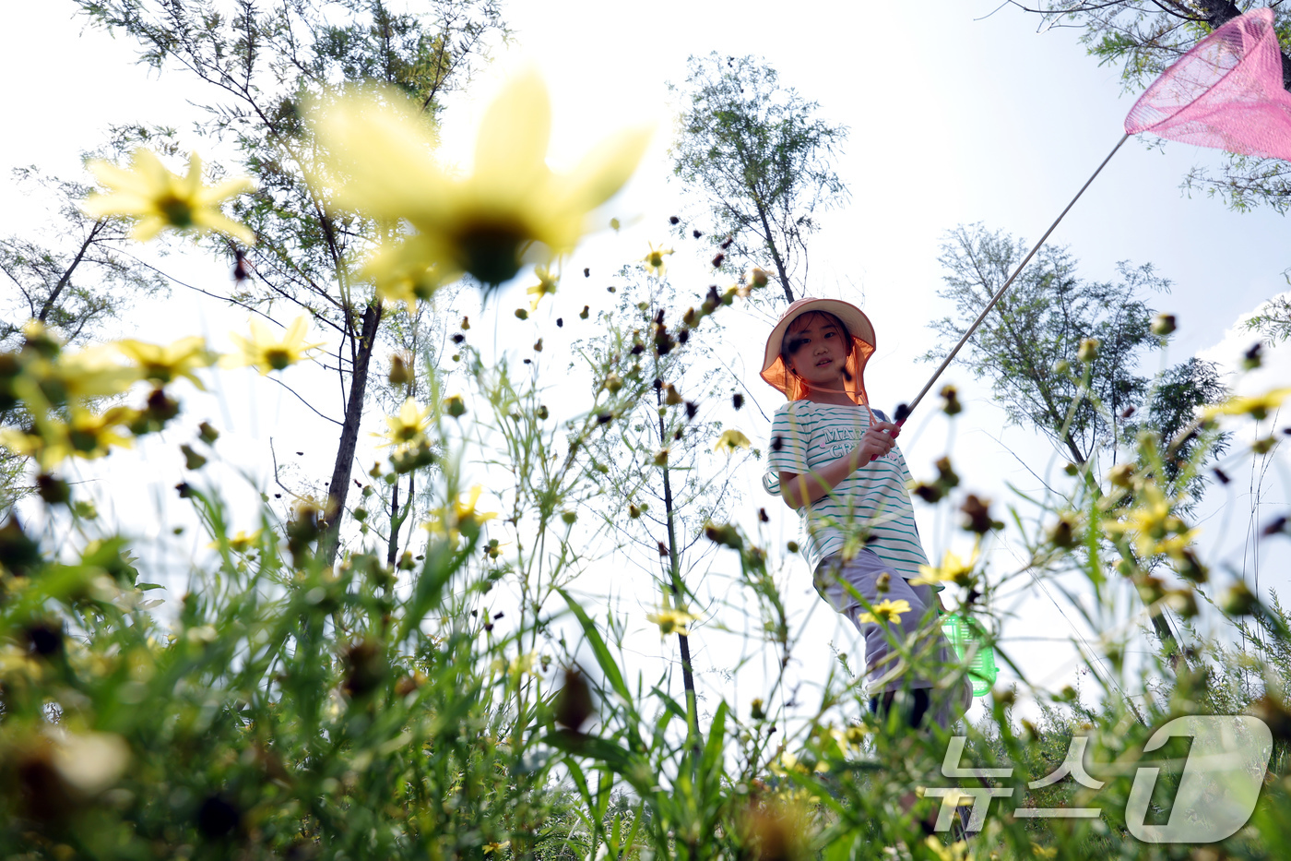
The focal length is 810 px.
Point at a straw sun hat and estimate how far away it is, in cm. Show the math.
Location: (854, 355)
Edge pixels: (762, 367), (873, 329)
Size in the image = √((873 - 762)² + (367 - 329)²) = 117 px
Physical size ≈ 29.0 cm
Depth = focal length · physical size / size in the image = 810 · 29.0 / 117 = 200.8 cm
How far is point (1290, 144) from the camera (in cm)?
186.3
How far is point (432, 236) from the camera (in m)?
0.419
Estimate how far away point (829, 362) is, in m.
1.806
